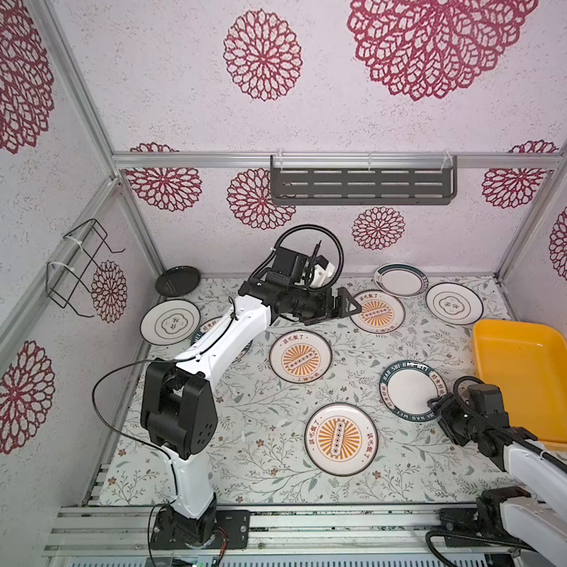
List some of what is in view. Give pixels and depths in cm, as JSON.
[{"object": "small black dish", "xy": [179, 281], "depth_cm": 121.6}]
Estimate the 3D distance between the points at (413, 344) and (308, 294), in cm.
46.0
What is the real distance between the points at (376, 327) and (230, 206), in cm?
57.7
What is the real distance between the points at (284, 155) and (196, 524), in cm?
85.9
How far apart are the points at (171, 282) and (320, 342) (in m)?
0.616
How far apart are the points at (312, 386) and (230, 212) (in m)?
0.583
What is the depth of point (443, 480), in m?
0.824
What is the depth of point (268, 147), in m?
0.944
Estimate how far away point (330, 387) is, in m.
0.971
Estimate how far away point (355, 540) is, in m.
0.745
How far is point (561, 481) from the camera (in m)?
0.507
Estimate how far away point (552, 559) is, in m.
0.529
